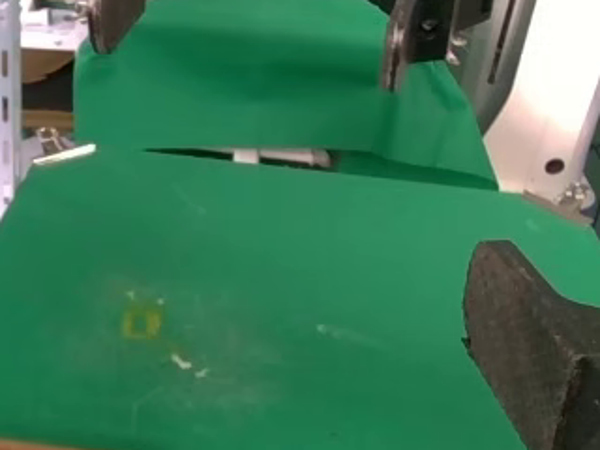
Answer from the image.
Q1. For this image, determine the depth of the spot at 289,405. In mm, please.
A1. 647 mm

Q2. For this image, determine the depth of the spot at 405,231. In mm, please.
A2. 880 mm

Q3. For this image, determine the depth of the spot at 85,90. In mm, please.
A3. 1433 mm

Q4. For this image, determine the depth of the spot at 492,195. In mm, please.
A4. 964 mm

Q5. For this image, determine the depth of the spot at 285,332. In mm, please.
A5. 716 mm

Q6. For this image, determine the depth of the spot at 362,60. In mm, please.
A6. 1443 mm

